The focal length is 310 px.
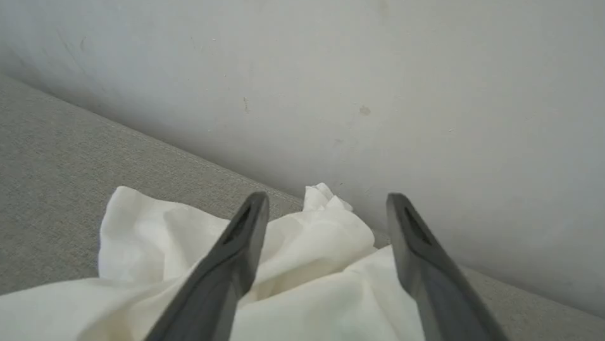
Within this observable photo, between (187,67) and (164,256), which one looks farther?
(187,67)

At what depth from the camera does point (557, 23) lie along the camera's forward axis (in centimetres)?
14.7

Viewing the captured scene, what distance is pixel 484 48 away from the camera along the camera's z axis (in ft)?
0.562

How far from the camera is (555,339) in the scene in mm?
247

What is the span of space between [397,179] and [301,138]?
0.314 feet

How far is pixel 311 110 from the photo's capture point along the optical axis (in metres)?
0.265

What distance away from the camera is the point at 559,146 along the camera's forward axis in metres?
0.189

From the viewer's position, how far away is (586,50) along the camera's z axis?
148 mm

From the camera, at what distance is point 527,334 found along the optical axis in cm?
24.7

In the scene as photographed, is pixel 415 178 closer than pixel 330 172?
Yes

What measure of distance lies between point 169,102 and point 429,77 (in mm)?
271

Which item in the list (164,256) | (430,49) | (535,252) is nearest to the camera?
(430,49)

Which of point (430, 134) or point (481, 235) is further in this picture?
point (481, 235)

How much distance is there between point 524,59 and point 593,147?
0.249 feet

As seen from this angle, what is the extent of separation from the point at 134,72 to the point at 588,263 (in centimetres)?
46.7

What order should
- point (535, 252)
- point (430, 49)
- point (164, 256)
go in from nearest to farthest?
point (430, 49) < point (164, 256) < point (535, 252)

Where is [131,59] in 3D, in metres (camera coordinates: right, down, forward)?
(-0.173, -0.112, 0.326)

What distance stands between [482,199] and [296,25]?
0.200 metres

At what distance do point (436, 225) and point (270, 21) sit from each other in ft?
0.762

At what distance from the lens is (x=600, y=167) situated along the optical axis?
0.608ft

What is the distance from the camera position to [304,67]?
0.238 meters

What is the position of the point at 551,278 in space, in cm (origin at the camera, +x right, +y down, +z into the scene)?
(23.3, 10.2, 27.5)

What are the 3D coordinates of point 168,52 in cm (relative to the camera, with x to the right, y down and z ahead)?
(-12.3, -10.8, 29.4)
